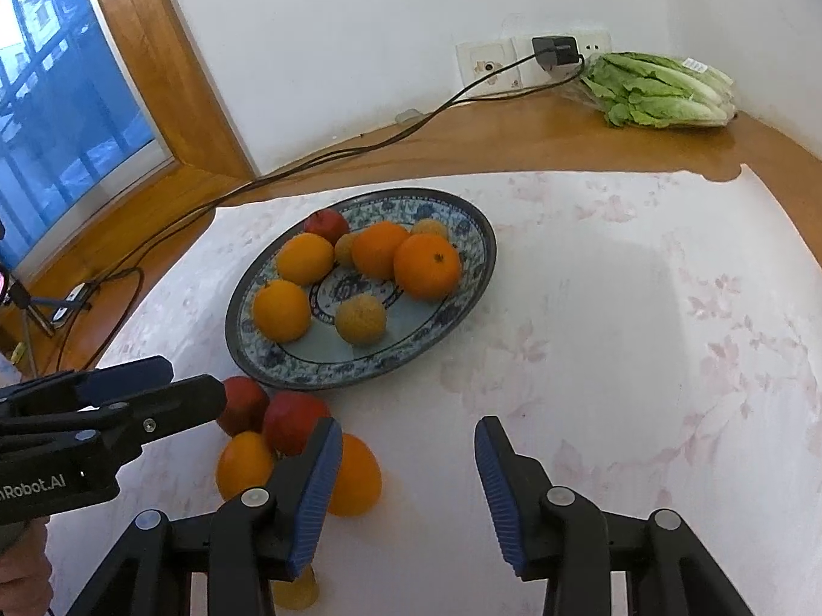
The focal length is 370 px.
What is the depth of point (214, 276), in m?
0.306
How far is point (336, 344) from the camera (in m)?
0.201
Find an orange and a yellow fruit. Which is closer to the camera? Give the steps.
Orange: pixel (374, 247), depth ≈ 20.4 cm
Yellow fruit: pixel (304, 258), depth ≈ 22.6 cm
Comparison: 20.4 < 22.6
Answer: orange
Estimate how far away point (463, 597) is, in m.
0.109
